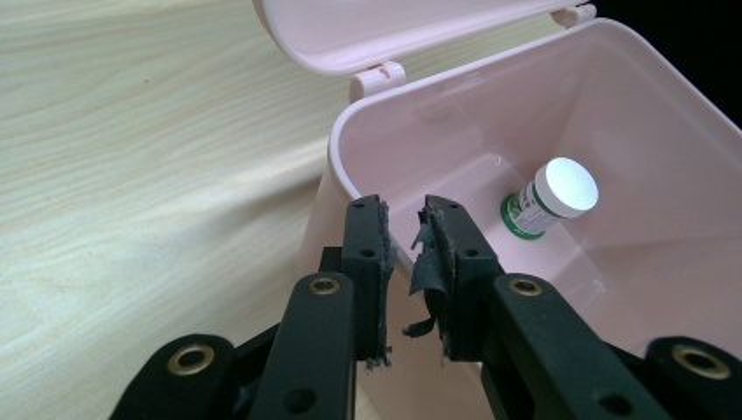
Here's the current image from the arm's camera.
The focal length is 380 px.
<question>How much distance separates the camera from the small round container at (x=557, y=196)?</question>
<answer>The camera is separated from the small round container at (x=557, y=196) by 24.0 cm.</answer>
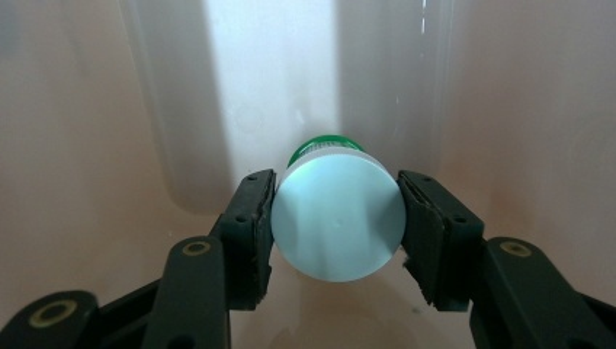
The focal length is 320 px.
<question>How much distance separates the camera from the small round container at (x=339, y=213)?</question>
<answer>The camera is separated from the small round container at (x=339, y=213) by 7.5 cm.</answer>
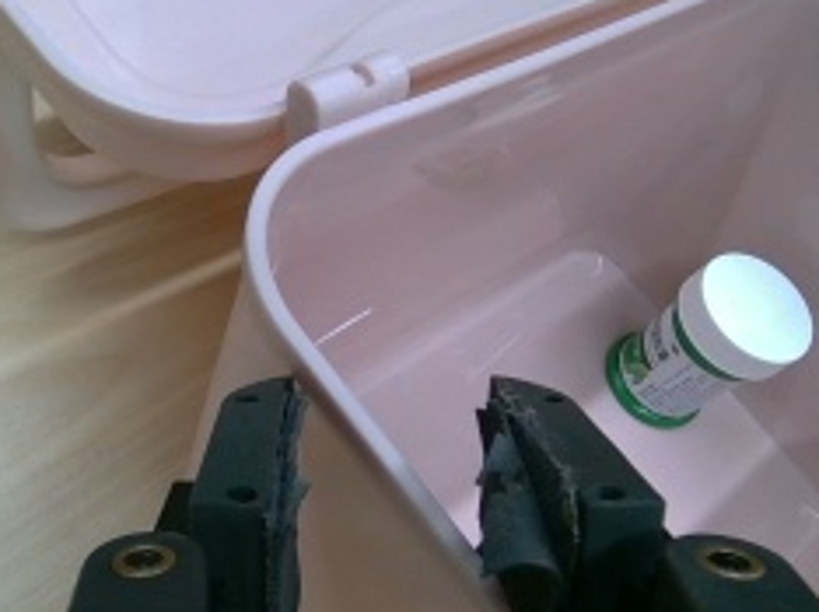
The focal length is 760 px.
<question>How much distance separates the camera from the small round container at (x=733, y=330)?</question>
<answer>The camera is separated from the small round container at (x=733, y=330) by 23.0 cm.</answer>
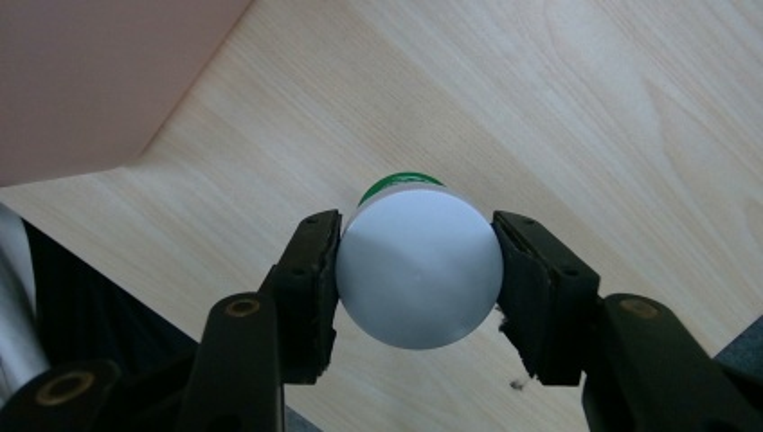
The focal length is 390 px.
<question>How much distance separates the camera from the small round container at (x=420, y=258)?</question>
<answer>The camera is separated from the small round container at (x=420, y=258) by 7.6 cm.</answer>
